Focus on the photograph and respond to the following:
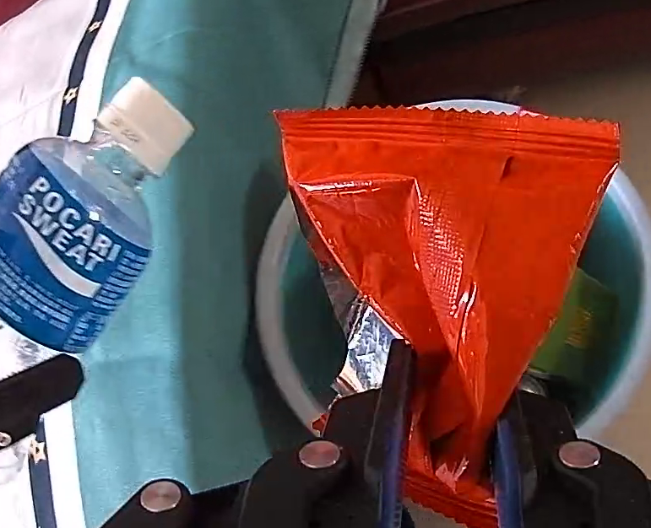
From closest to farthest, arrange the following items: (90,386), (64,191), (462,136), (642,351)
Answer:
1. (462,136)
2. (64,191)
3. (642,351)
4. (90,386)

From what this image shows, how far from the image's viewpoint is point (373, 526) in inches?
2.58

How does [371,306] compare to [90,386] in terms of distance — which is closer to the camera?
[371,306]

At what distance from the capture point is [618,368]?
23.8 centimetres

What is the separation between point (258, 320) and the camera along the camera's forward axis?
294 mm

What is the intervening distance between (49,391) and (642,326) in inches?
10.28

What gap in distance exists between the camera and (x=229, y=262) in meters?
0.293

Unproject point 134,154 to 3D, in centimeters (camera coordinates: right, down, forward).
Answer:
(-6.3, -3.3, 15.7)

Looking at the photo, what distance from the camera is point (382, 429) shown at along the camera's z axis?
8.3 cm

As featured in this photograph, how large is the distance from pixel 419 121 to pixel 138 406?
0.684 feet

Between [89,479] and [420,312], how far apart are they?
23.0 cm

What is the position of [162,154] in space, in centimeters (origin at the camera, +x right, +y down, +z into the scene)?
(-5.4, -3.4, 16.2)

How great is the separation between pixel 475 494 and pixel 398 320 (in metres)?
0.039

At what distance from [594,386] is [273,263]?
19.6cm

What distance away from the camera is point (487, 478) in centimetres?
9.1

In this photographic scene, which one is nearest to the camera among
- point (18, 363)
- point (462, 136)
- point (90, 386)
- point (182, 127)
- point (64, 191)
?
point (462, 136)

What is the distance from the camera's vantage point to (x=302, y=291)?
332 mm

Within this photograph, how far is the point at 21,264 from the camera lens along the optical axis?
0.137 metres

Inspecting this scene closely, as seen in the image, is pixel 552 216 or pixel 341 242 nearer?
pixel 552 216

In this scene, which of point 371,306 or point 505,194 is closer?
point 505,194

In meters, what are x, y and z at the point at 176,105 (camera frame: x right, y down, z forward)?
(-0.099, -0.097, 0.311)

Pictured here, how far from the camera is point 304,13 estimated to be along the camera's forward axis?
46.4 centimetres

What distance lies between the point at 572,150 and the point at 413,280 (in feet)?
0.135
